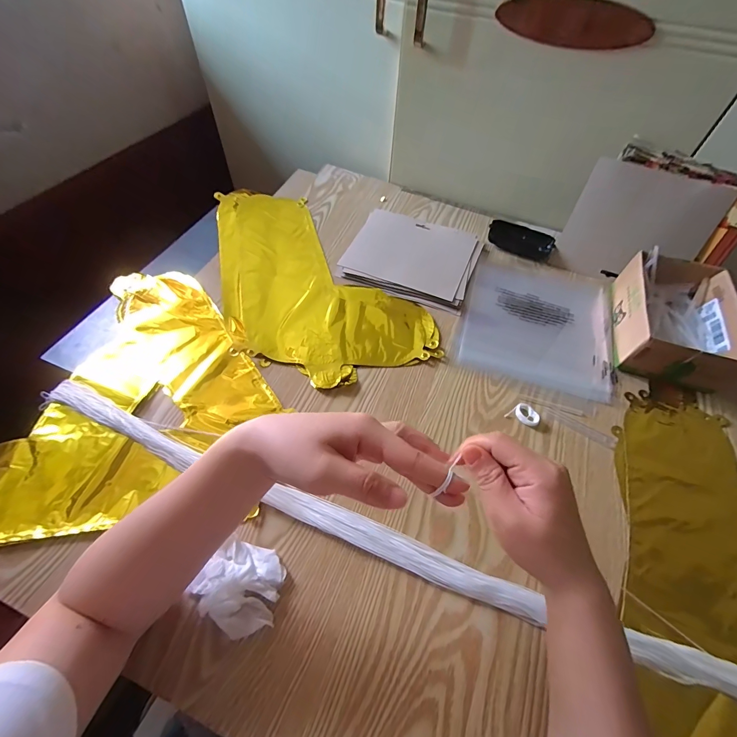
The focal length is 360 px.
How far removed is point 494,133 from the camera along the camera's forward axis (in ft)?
2.038

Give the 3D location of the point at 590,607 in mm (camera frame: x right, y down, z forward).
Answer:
(134, 145, 219)

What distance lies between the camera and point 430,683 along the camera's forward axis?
31.1 cm

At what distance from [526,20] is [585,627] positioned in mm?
707

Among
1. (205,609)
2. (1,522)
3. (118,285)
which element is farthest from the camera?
(118,285)

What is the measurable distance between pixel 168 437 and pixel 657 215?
0.771 meters

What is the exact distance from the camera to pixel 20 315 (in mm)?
808

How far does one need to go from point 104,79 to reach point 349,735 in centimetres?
123.0

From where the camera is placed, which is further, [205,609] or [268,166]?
[268,166]

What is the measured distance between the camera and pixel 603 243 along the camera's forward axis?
1.985ft

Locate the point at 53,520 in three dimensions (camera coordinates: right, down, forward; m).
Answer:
(-0.320, 0.155, 0.368)

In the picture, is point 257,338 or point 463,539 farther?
point 257,338

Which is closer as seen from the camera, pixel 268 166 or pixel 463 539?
pixel 463 539

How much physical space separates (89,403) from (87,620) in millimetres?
255

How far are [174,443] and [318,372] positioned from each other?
18.6cm

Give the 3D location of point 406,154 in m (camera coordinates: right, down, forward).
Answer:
(0.072, -0.404, 0.681)

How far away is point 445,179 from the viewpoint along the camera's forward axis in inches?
27.20

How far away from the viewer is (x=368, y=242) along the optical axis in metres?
0.627

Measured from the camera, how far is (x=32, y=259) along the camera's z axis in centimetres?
76.3

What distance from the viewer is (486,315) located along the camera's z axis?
0.554 m

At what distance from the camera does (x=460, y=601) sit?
1.132 ft

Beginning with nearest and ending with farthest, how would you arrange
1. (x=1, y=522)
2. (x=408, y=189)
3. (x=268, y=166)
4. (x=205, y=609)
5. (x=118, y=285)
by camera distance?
(x=205, y=609)
(x=1, y=522)
(x=118, y=285)
(x=408, y=189)
(x=268, y=166)

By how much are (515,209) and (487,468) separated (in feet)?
2.048
